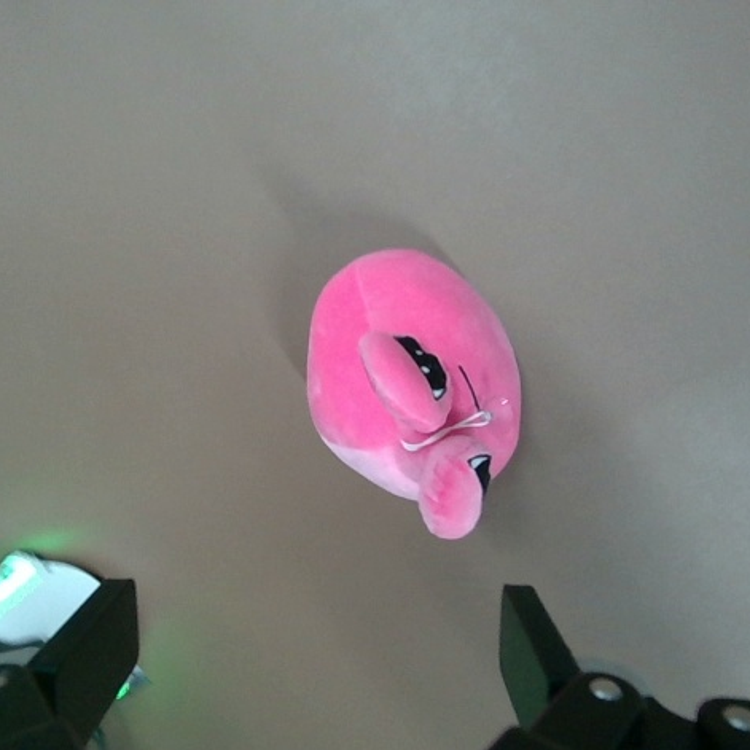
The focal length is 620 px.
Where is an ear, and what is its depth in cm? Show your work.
Position in the image: (454, 478)
Edge pixels: (440, 537), (466, 437)
Size in pixels = sqrt((466 - 440)^2 + (537 - 437)^2) = 103 px
Actual size: about 5.8 cm
Distance = focal length * actual size / size in pixels = 620 * 5.8 / 103 = 34.9 cm
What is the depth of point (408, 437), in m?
0.372
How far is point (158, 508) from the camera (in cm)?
60.0
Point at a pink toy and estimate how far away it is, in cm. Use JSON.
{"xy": [411, 362], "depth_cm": 33.5}
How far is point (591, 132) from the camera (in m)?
0.432
